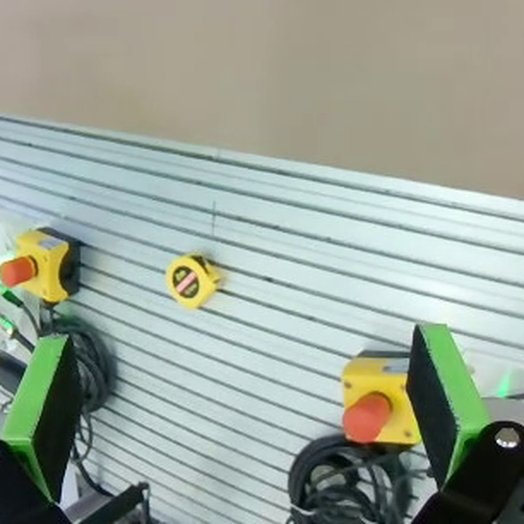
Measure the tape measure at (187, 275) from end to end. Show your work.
Physical span ≈ 5.9 cm
Opposite edges: (173, 261), (209, 297)
Span in the image = √((209 - 173)² + (297 - 261)²) = 51 px
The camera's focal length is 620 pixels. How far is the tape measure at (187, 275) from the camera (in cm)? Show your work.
Depth = focal length × physical span / span in the image = 620 × 5.9 / 51 = 71.7 cm
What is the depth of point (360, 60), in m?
0.436
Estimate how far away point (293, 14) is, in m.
0.458
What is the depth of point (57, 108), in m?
0.612
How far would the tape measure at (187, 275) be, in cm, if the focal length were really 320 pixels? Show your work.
Depth = focal length × physical span / span in the image = 320 × 5.9 / 51 = 37.0 cm
